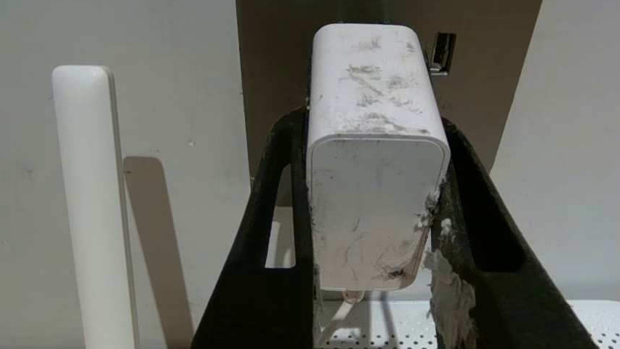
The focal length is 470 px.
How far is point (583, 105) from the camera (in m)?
0.160
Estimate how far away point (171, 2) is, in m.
0.133
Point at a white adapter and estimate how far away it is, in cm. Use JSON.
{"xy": [377, 139], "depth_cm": 9.5}
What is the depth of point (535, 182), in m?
0.179
